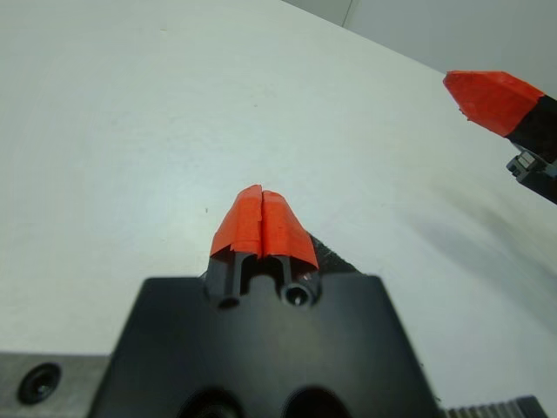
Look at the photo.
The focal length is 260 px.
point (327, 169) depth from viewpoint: 8.9in.
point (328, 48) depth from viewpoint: 19.9in.
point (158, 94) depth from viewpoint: 9.4in.
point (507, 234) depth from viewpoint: 9.1in.
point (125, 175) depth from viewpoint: 6.5in.
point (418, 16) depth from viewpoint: 23.1in.
